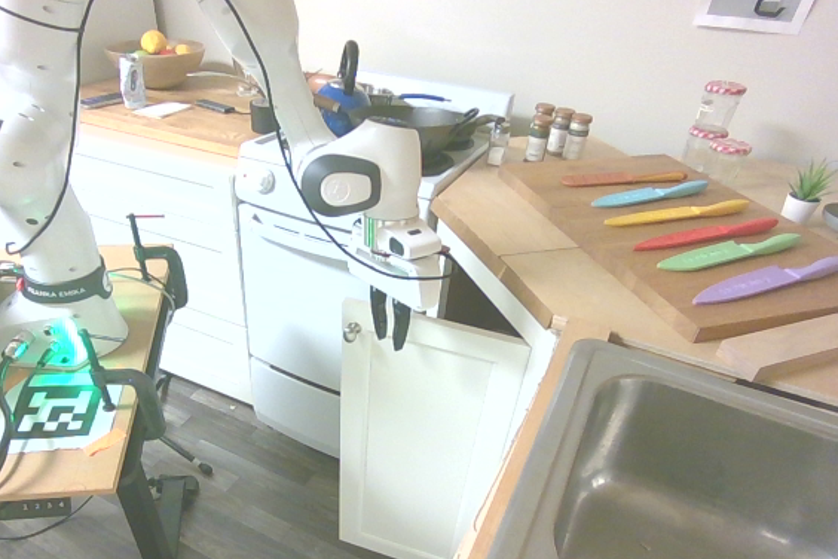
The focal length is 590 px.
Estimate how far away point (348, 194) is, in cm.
78.9
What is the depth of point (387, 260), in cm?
89.3
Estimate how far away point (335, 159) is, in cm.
77.4
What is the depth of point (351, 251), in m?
0.97
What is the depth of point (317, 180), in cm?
77.8
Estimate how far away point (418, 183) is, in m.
0.83
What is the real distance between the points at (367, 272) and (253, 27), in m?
0.39
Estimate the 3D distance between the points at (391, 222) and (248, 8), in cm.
31.6
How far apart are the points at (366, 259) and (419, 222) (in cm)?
11.6
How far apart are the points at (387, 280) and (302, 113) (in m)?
0.27
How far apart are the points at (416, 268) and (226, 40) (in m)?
0.37
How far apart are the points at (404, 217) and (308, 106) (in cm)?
21.3
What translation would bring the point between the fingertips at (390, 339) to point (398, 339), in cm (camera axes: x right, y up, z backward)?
1.3, -0.1, 3.1
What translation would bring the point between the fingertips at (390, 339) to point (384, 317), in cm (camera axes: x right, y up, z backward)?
-1.0, 3.7, 0.1
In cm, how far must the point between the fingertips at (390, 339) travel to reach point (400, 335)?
3.9
